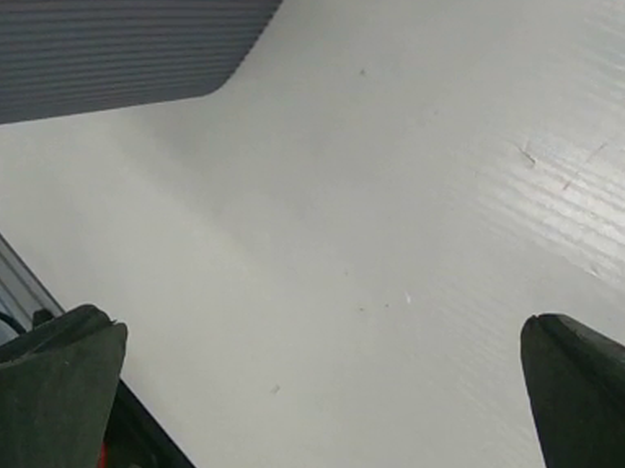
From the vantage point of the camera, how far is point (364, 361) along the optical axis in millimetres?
350

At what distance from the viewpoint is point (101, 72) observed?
315 millimetres

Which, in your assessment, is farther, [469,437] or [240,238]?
[240,238]

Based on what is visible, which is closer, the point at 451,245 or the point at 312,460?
the point at 451,245

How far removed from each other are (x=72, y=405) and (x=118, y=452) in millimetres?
459

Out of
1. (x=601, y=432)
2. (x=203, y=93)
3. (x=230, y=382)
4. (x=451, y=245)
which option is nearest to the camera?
(x=601, y=432)

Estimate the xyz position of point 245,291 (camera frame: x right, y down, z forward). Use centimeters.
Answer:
(-3.8, 3.3, 41.0)

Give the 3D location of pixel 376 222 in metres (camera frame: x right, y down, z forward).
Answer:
(0.030, -0.005, 0.330)

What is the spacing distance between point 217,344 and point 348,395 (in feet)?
0.363

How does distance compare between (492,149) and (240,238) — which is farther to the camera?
(240,238)

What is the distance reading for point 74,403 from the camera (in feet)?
0.411

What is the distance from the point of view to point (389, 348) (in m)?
0.336

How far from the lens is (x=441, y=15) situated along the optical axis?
11.18 inches

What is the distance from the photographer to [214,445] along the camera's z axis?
1.524ft

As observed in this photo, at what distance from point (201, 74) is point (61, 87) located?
3.14 inches

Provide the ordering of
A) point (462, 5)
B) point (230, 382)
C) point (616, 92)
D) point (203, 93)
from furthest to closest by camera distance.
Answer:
1. point (230, 382)
2. point (203, 93)
3. point (462, 5)
4. point (616, 92)

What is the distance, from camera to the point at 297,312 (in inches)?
15.01

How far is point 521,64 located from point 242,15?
0.464 ft

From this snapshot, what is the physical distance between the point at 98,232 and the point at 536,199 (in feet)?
1.175

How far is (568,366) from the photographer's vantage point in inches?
4.76

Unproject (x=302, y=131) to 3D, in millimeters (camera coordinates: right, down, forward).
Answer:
(-5, -52, 354)

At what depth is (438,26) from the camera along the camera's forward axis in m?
0.287
